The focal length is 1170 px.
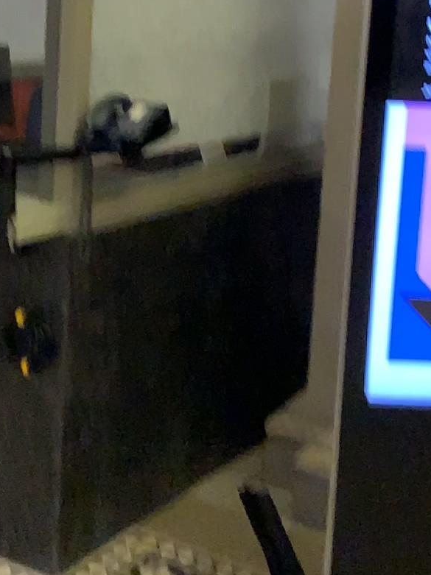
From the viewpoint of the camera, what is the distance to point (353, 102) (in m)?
2.62

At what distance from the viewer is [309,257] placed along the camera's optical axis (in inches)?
147

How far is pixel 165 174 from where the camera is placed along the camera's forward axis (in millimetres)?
3230

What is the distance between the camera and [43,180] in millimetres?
2847

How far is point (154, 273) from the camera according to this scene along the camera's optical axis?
10.9 ft

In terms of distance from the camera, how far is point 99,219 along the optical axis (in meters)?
2.95

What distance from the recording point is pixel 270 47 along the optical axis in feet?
12.9

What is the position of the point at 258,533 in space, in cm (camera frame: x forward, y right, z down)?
(330, 11, 66)

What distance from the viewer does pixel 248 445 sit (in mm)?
3990

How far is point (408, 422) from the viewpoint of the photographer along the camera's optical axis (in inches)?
107
